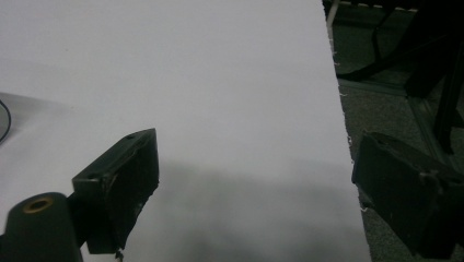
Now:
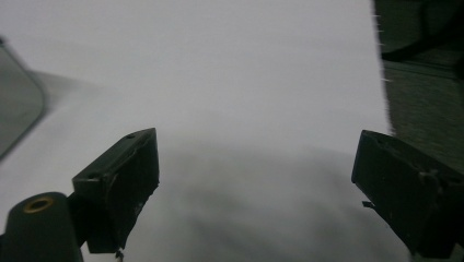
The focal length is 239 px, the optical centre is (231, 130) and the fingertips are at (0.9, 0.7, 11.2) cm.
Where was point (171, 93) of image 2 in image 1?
[146, 111]
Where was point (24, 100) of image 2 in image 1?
out of view
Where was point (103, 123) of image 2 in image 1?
[74, 143]
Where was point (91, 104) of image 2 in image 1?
[61, 124]
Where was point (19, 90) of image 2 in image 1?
out of view
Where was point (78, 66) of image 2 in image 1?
[46, 86]
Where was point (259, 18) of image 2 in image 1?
[228, 41]
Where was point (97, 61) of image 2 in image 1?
[67, 81]
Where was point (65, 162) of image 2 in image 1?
[31, 183]
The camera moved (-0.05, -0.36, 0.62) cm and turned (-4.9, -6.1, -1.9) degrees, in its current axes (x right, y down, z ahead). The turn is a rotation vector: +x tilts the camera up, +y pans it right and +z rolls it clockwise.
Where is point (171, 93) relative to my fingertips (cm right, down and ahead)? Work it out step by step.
Same point in image 1: (146, 111)
Lens distortion: small
Corrected for the turn = (146, 111) rotated by (4.9, 6.1, 1.9) degrees = (174, 89)
Disparity in y = 89 - 93 = -4 px, too small to triangulate
Estimated depth ≈ 16.3 cm
Right of the camera = (x - centre x) · depth / focal length = (171 - 231) · 16.3 / 239 = -4.1 cm
Down from the camera = (y - centre y) · depth / focal length = (93 - 130) · 16.3 / 239 = -2.5 cm
From the fingertips = (right, down, depth) - fingertips = (-4.1, -2.5, 16.3) - (0.9, 0.7, 11.2) = (-5.0, -3.2, 5.1) cm
Between the fingers? no
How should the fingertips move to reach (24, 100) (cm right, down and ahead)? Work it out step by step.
Same point in image 1: out of view, so can't triangulate
Estimated depth ≈ 14.0 cm
Right of the camera ≈ -12.3 cm
Down from the camera ≈ -1.8 cm
From the fingertips = (right, down, depth) - fingertips = (-12.3, -1.8, 14.0) - (0.9, 0.7, 11.2) = (-13.2, -2.5, 2.8) cm
Between the fingers? no
